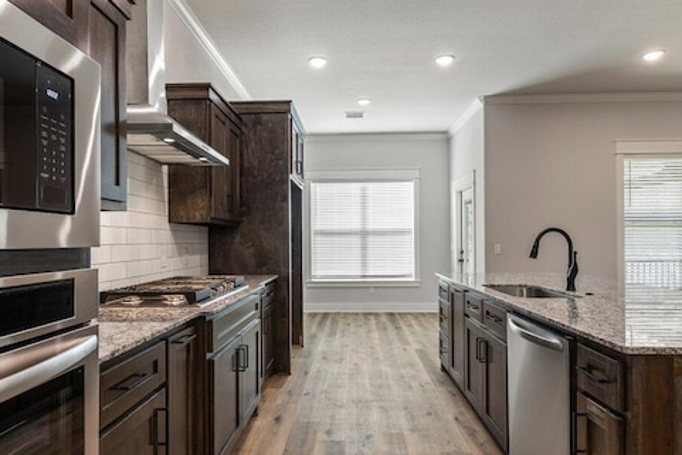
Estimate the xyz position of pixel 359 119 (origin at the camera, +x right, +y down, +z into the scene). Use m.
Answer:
(0.26, -1.55, 6.98)

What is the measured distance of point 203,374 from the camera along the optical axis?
2.18 meters

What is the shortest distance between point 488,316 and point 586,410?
3.92 feet

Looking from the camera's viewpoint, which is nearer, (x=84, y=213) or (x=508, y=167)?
(x=84, y=213)

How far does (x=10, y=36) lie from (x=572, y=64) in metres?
5.09

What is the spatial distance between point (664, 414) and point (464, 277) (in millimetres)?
2744

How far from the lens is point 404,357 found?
16.3ft

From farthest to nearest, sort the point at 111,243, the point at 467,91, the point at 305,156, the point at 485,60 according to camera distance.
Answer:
the point at 305,156 > the point at 467,91 > the point at 485,60 > the point at 111,243

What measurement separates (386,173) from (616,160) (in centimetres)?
327

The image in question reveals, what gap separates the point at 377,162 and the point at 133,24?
5.67m

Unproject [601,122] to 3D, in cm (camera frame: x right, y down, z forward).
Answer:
(311, -125, 580)

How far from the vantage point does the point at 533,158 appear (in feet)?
19.1

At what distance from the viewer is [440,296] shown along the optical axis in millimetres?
4469

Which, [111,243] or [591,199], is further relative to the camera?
[591,199]

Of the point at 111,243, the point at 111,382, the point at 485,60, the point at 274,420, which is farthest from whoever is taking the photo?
the point at 485,60

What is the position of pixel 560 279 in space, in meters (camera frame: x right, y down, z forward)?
(1.73, 0.42, 3.81)

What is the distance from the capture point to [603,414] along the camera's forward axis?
1.58m

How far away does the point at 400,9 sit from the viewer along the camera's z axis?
3.63 m

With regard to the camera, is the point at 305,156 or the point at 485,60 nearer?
the point at 485,60

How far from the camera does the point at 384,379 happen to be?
421 centimetres

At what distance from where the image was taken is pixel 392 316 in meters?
7.47

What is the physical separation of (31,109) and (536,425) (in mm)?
2185

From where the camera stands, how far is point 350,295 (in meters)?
7.83
